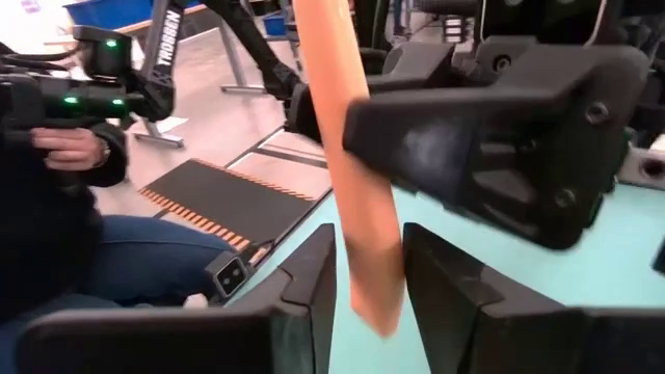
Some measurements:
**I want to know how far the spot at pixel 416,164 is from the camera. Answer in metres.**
approximately 0.081 metres

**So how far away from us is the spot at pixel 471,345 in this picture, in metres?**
approximately 0.062 metres

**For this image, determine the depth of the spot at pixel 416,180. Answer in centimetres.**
approximately 8.3 centimetres

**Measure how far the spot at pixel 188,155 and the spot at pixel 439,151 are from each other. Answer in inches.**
approximately 130.3 inches

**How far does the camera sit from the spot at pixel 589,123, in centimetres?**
approximately 9.5 centimetres

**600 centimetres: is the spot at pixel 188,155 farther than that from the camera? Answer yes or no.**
no

